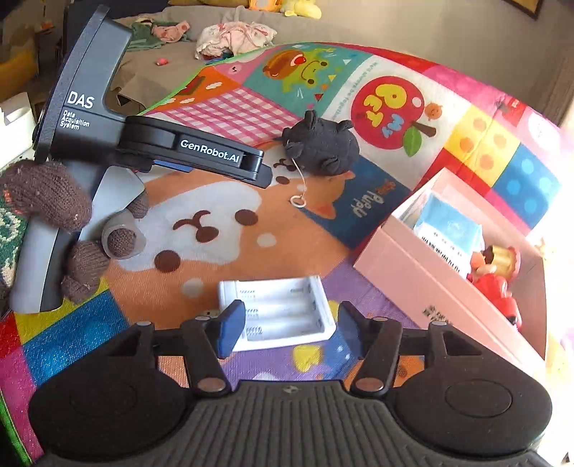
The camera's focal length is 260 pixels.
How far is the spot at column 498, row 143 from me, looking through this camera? 293mm
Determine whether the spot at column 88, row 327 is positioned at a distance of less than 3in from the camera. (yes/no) no
